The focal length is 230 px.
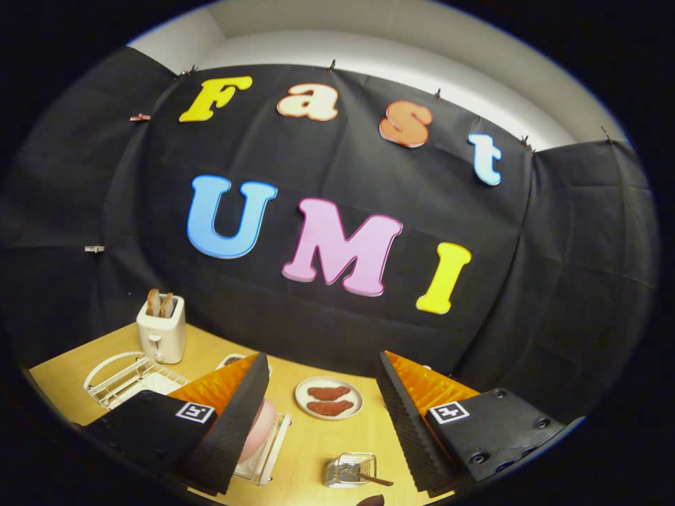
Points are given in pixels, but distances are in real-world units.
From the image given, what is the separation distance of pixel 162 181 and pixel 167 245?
1.002 ft

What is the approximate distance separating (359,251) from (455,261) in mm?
375

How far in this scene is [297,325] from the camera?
0.78 meters

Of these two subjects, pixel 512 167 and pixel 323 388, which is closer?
pixel 323 388

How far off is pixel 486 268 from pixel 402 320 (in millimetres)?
430

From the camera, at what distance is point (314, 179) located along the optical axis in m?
0.73

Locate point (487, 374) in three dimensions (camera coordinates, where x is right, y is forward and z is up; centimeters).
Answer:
(67.4, 71.4, -60.5)

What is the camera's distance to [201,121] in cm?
67.1

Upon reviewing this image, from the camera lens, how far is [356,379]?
650mm

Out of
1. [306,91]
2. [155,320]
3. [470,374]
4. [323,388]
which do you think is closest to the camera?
[155,320]

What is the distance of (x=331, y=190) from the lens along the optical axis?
738 mm

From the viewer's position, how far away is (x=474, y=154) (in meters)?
0.75

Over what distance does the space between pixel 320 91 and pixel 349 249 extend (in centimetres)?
72.7

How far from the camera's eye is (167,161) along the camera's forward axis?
67.9 cm

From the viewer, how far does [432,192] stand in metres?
0.76

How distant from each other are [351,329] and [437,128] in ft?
3.15

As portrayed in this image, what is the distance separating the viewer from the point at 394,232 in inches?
30.02

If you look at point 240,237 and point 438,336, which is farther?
point 438,336

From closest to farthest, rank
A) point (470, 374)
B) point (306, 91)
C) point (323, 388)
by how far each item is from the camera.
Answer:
point (323, 388), point (306, 91), point (470, 374)

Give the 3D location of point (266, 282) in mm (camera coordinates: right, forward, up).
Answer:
(-241, 756, -113)

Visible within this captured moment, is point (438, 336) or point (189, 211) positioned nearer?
point (189, 211)

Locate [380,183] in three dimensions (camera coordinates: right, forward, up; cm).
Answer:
(14.5, 74.3, 27.3)

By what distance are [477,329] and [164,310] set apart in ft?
3.87
